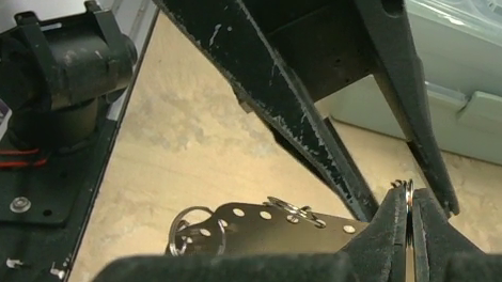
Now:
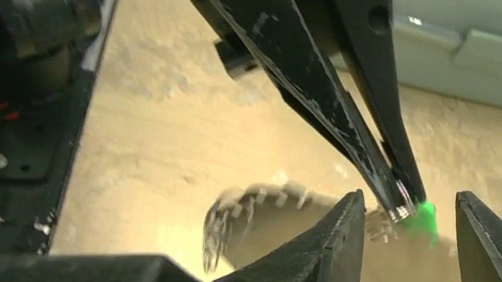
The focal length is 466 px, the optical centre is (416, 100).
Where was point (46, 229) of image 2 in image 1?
[61, 274]
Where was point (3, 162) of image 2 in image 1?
[28, 207]
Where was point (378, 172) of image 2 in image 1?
moved
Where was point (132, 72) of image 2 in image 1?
[153, 122]
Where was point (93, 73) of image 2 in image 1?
[117, 123]
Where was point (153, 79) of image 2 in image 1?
[172, 130]
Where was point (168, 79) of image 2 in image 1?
[186, 130]
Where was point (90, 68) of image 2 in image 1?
[114, 118]
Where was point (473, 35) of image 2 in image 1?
[478, 96]
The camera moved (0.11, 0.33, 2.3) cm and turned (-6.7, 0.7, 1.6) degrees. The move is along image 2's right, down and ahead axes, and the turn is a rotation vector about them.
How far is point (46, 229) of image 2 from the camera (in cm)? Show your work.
Same point in image 1: (61, 274)
Lens distortion: too large to triangulate
Estimated depth ~ 36.1 cm
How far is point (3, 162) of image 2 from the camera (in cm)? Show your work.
Same point in image 1: (28, 207)
Lens distortion: too large to triangulate
Estimated depth ~ 36.9 cm
